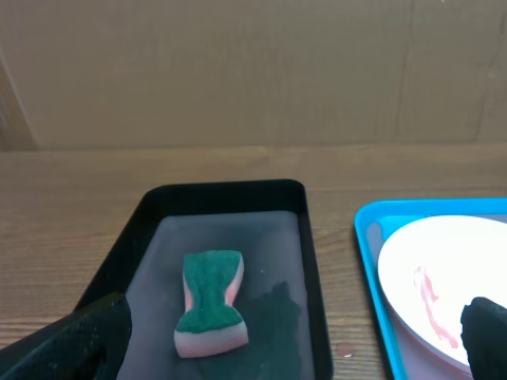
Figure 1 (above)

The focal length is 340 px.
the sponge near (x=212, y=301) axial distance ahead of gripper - 0.142 metres.
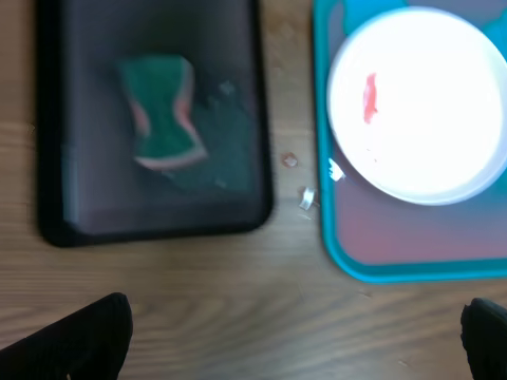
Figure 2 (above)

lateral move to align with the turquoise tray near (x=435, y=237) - Right 0.133 metres.
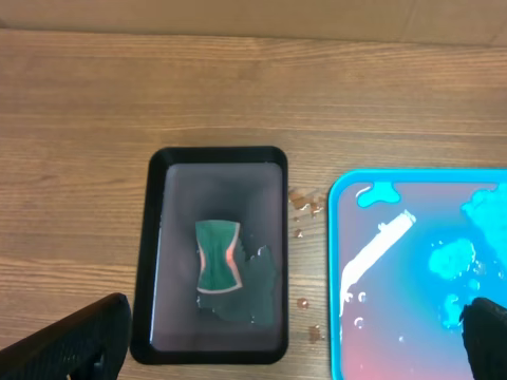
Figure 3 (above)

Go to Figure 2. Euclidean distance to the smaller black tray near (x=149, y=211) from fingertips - 0.246 metres.
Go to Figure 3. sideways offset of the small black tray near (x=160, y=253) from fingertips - Left 0.188 metres.
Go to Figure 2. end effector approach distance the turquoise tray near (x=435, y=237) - 0.207 metres.
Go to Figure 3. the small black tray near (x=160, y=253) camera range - 0.464 metres.
